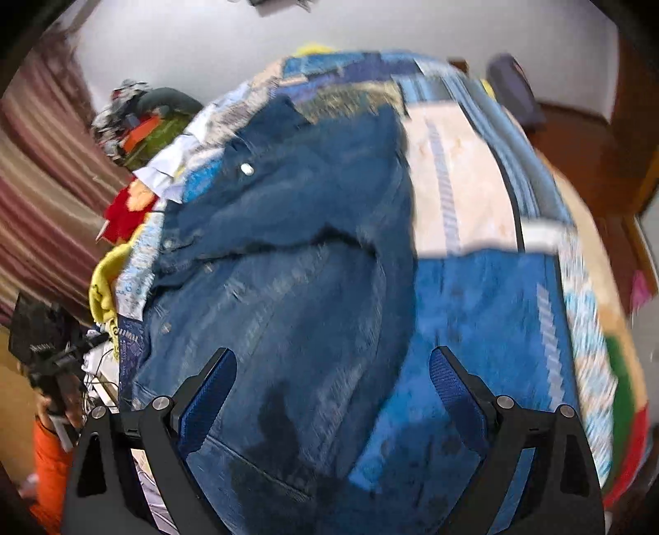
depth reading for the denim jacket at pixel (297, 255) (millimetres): 234
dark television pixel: not in frame
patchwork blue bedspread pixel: (486, 313)
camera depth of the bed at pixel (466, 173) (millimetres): 221
